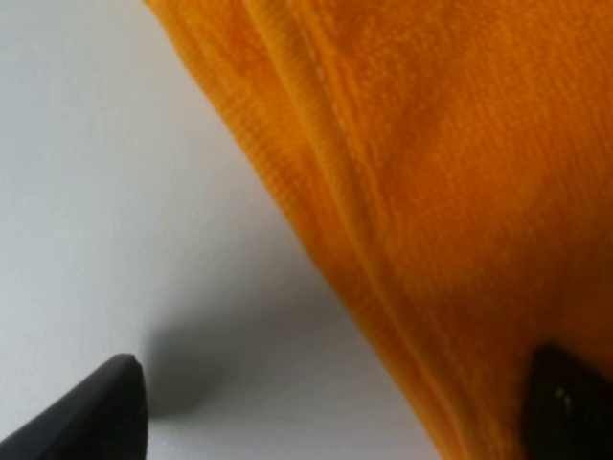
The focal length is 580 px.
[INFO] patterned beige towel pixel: Patterned beige towel not visible.
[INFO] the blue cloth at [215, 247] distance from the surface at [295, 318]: No blue cloth in this image.
[INFO] viewer distance to the surface at [376, 351]: 11.4 cm.
[INFO] line length the towel at [431, 172] to the surface at [308, 402]: 5.2 cm.
[INFO] depth reading for the surface at [307, 323]: 11.5 cm.
